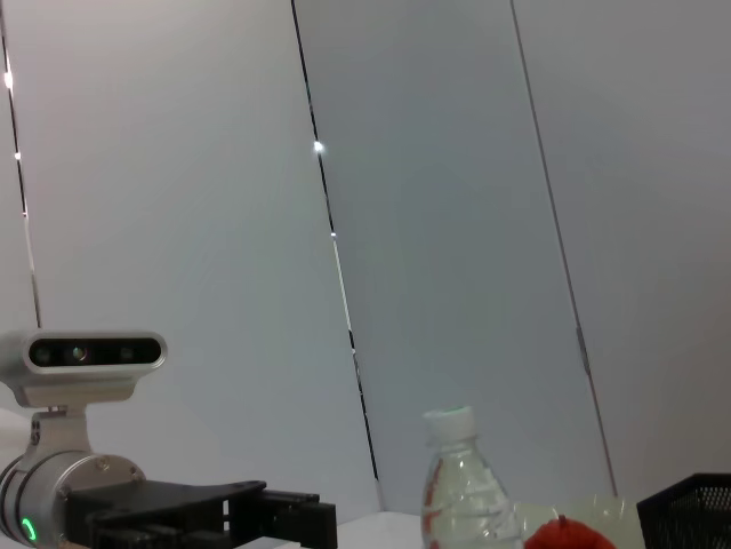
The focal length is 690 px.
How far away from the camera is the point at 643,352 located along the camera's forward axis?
636 millimetres

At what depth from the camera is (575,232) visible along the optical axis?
2.246ft

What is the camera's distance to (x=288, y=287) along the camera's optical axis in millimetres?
981

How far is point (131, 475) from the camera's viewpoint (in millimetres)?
377

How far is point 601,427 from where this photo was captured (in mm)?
683

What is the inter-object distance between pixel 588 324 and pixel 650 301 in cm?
7.2

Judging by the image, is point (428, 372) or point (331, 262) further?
point (331, 262)

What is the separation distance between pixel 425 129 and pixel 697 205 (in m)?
0.358

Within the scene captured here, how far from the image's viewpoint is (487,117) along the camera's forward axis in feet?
2.509

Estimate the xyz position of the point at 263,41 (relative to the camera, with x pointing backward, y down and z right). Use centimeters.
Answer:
(-103.4, -34.8, -16.3)

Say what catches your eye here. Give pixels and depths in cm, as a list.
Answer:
- bottle (463,486): 41.0 cm

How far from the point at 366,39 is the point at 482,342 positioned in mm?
436

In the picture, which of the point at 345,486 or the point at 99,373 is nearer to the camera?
the point at 99,373

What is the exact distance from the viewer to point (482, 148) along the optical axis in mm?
775

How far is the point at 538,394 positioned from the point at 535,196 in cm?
21.0

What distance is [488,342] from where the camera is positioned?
79.5cm

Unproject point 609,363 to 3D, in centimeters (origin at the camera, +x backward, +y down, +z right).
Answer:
(-66.6, 8.3, 22.6)

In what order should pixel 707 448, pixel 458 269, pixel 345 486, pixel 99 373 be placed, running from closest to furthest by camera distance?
pixel 99 373, pixel 707 448, pixel 458 269, pixel 345 486
